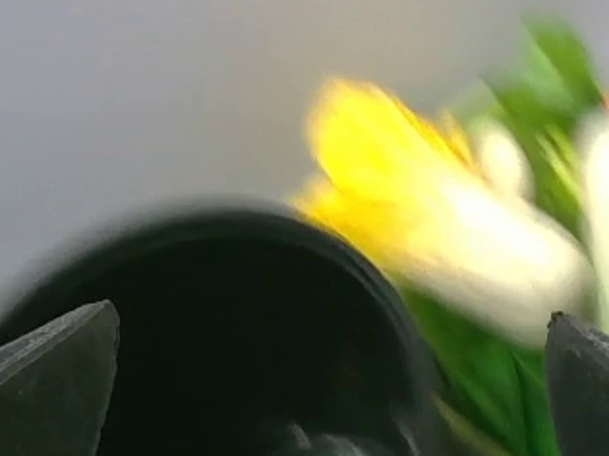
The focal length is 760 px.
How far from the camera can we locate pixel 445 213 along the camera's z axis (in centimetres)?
47.9

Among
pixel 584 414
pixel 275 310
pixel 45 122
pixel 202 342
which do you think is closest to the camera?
pixel 584 414

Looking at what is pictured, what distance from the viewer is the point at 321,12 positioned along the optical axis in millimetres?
505

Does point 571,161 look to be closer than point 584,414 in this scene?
No

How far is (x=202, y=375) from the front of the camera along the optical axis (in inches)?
18.24

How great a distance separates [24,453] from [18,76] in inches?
15.23

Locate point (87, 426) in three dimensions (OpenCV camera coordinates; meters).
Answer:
(-0.039, 0.036, 0.138)

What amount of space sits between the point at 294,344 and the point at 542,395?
0.491 feet

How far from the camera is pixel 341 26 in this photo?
51.9 centimetres

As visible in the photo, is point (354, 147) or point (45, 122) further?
point (354, 147)

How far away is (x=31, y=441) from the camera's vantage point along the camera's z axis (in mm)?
115

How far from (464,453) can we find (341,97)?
0.890ft

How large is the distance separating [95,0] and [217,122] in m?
0.121

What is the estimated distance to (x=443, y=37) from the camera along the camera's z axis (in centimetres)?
55.9

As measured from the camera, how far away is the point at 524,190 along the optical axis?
0.553 meters

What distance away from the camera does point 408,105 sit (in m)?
0.591

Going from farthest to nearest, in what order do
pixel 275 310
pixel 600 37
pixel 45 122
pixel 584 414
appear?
pixel 600 37
pixel 45 122
pixel 275 310
pixel 584 414

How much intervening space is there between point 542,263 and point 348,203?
0.435 feet

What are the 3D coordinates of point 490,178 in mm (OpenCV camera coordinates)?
(143, -38, 572)

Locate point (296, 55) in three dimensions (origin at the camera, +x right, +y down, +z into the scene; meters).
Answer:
(-0.004, -0.118, 0.521)

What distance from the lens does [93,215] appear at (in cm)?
54.6

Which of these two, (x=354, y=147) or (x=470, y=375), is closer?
(x=470, y=375)

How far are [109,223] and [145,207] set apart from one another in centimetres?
2.8
